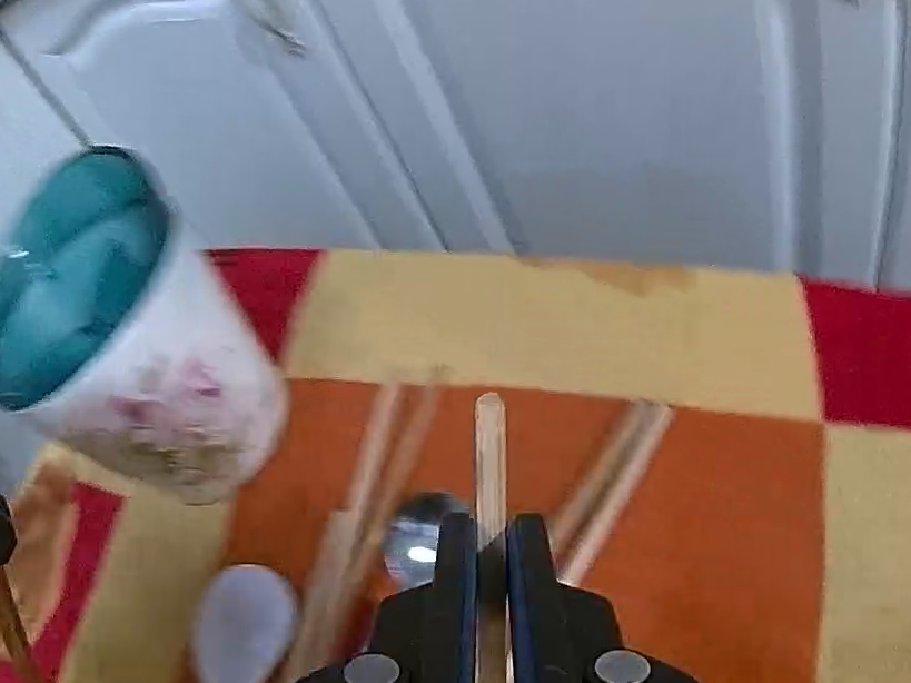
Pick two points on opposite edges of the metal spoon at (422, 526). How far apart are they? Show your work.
Physical span ≈ 3.8 cm
Edges: (394, 580), (441, 493)
Span in the image = √((441 - 394)² + (580 - 493)²) = 99 px
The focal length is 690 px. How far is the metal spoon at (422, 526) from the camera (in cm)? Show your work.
Depth = focal length × physical span / span in the image = 690 × 3.8 / 99 = 26.5 cm
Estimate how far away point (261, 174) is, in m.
0.723
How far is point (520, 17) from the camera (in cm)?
46.0
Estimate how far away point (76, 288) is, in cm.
30.3
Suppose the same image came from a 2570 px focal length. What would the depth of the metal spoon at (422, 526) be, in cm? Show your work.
Depth = focal length × physical span / span in the image = 2570 × 3.8 / 99 = 98.6 cm
